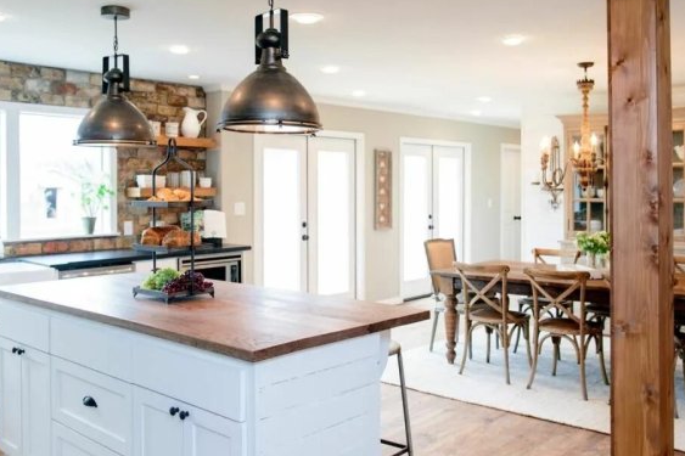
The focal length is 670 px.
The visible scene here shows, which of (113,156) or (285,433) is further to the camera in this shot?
(113,156)

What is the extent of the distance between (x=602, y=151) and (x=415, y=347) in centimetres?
269

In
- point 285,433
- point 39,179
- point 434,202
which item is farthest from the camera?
point 434,202

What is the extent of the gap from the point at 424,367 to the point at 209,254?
6.69 ft

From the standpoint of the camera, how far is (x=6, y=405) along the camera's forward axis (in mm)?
3483

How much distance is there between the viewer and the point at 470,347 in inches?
215

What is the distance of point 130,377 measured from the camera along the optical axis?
2.63 m

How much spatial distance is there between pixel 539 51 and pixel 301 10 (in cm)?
198

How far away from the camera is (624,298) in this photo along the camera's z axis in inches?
115

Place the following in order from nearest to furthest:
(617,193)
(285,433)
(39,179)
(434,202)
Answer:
(285,433), (617,193), (39,179), (434,202)

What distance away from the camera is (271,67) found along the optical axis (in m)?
2.61

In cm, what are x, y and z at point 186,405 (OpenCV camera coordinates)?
(-54, 61, 236)

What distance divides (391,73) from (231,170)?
1.80m

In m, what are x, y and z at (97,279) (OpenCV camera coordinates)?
(-1.37, 0.28, 3.81)

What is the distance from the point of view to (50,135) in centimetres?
547

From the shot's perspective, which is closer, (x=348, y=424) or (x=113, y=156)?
(x=348, y=424)

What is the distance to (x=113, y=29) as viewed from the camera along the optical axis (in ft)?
13.3

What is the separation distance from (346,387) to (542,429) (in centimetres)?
204

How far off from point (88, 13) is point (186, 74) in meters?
2.03

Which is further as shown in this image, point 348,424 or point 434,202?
point 434,202

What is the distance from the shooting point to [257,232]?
21.6 ft

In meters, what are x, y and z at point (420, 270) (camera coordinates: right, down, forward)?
(1.01, 0.55, 8.64)

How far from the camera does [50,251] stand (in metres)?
5.36
